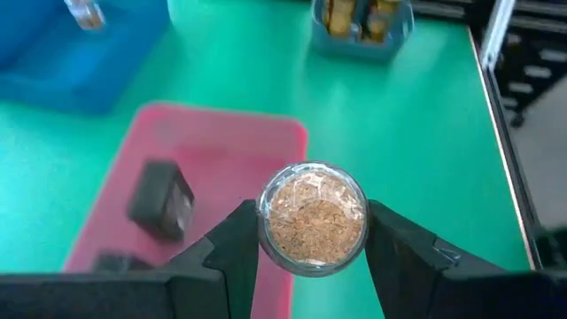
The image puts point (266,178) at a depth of 35 cm.
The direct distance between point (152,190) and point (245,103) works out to 21 cm.
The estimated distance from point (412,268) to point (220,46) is 48 cm.
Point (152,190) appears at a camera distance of 25 cm.
